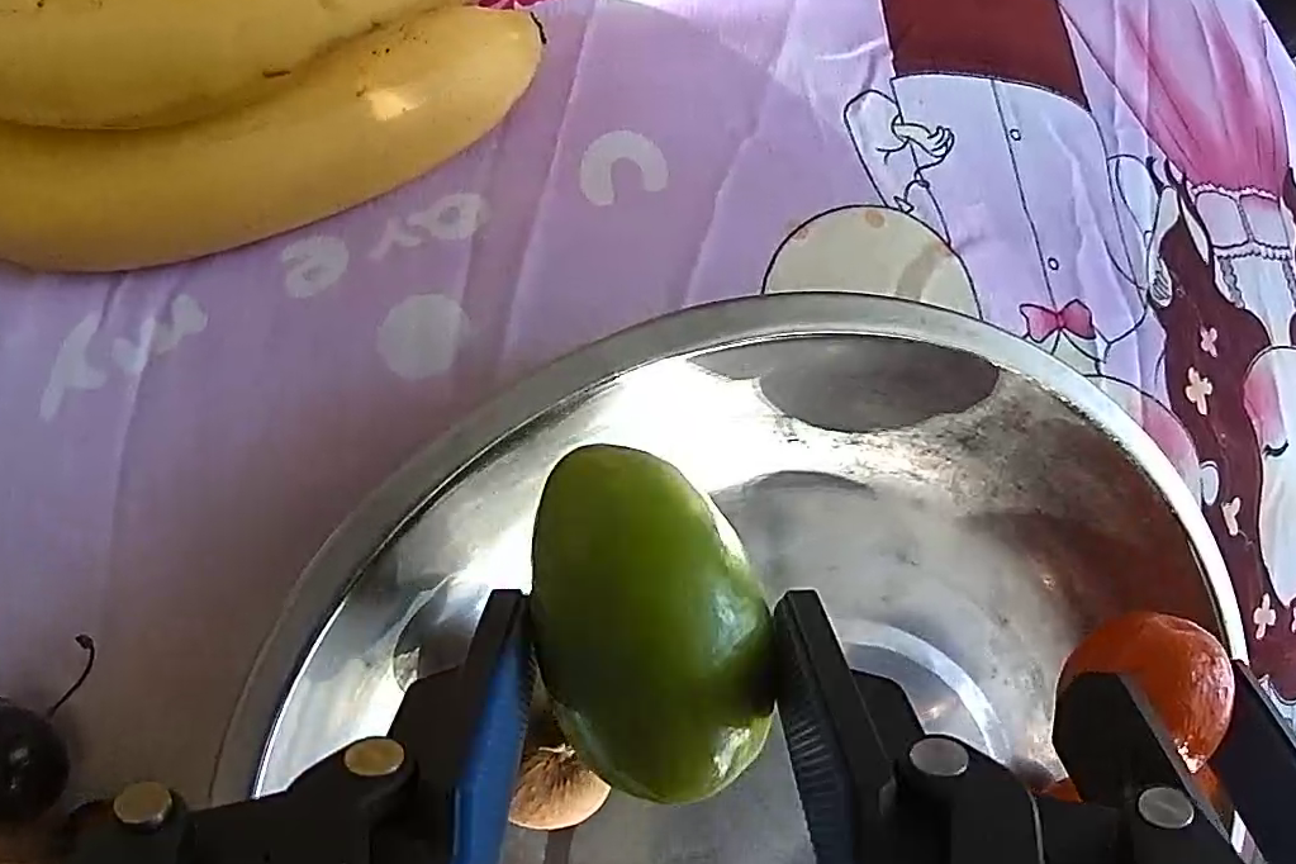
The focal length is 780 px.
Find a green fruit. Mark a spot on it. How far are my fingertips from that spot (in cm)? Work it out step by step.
Where the fingertips would meet: at (645, 616), depth: about 13.1 cm
Green fruit: at (646, 597), depth: about 10.5 cm
Ahead = object depth - fingertip depth = 10.5 - 13.1 = -2.6 cm
Right of the fingertips: about 0.0 cm
Down from the fingertips: about -0.9 cm
Straight-line distance = sqrt(ahead^2 + right^2 + down^2) = sqrt((-2.6)^2 + 0.0^2 + (-0.9)^2) = 2.8 cm
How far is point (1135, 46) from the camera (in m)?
0.23
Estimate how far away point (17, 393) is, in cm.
13.2
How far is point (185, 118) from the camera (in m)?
0.12
